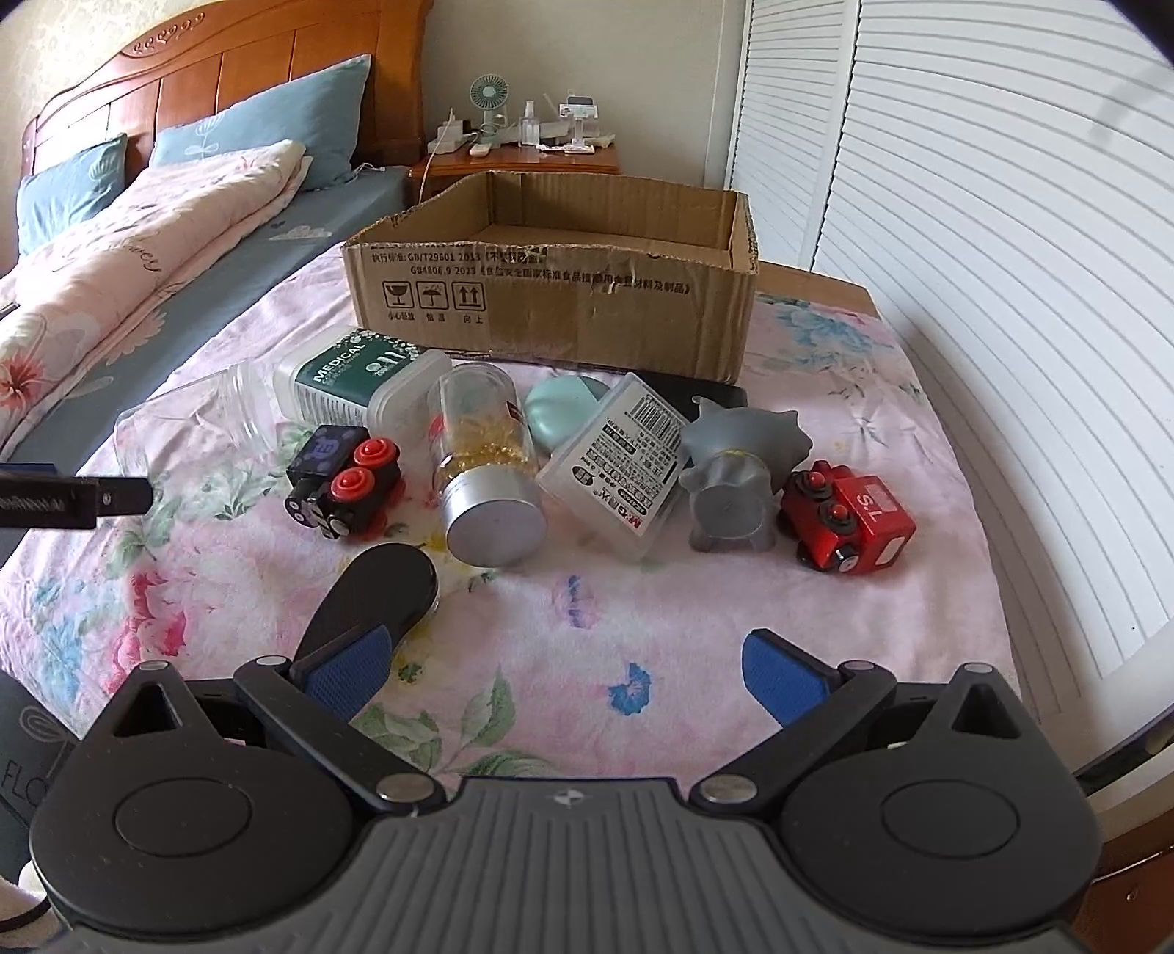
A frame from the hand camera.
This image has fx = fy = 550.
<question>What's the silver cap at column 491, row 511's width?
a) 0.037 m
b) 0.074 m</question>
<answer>a</answer>
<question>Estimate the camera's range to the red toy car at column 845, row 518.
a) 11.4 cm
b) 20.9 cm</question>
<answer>b</answer>
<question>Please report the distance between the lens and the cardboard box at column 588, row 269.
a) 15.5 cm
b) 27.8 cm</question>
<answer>b</answer>
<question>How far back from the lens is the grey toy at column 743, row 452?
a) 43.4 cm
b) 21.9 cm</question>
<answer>b</answer>
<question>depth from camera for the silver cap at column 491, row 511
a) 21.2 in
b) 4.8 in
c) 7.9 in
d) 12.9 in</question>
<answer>c</answer>
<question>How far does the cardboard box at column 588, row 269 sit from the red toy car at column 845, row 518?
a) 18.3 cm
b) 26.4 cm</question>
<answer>a</answer>
